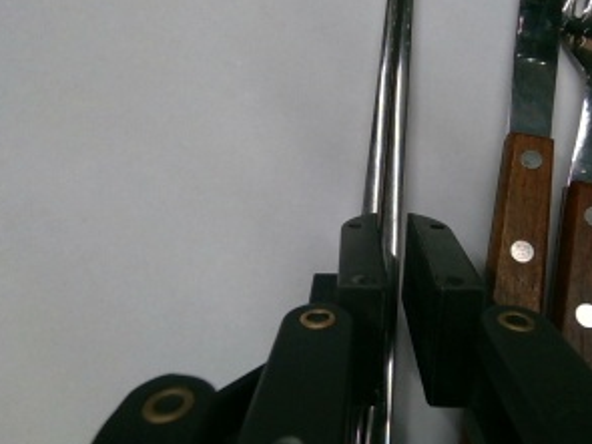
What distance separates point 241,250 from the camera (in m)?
0.128

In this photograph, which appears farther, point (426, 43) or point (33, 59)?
point (33, 59)

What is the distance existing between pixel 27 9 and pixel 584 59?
0.198 meters

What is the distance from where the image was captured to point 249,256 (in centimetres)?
12.7

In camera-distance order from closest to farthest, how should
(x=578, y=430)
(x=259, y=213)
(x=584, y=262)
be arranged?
(x=578, y=430) < (x=584, y=262) < (x=259, y=213)

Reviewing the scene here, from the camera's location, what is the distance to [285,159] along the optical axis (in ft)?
0.443

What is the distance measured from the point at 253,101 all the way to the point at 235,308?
66 mm

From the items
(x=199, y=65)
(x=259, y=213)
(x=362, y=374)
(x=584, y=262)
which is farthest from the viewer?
(x=199, y=65)

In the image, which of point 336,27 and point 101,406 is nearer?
point 101,406

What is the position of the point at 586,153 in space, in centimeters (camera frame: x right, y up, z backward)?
(8.4, 2.0, -11.6)

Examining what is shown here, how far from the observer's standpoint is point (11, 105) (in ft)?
0.519

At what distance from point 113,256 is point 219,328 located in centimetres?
3.9

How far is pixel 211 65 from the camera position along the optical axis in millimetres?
151

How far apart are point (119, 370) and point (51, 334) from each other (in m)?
0.023

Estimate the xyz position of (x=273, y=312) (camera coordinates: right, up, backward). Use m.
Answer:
(-0.006, -0.025, -0.120)

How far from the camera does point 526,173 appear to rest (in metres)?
0.113

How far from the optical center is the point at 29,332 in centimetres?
13.0

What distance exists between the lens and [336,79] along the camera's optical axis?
0.465ft

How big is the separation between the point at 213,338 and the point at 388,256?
2.12 inches

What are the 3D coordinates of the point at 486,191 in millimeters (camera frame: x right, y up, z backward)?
(56, 9, -122)

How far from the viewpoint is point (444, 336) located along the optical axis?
2.80 inches

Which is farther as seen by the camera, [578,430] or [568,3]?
[568,3]
